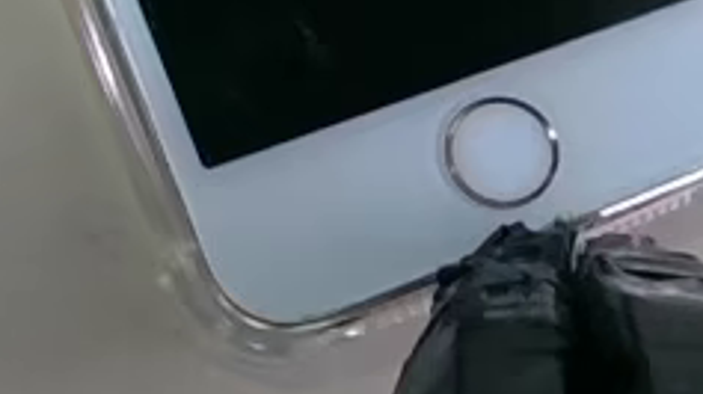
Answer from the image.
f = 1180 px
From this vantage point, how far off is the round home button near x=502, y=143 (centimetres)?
Around 11.2 centimetres.
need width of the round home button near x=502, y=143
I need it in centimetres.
Looks like 1.1 centimetres.
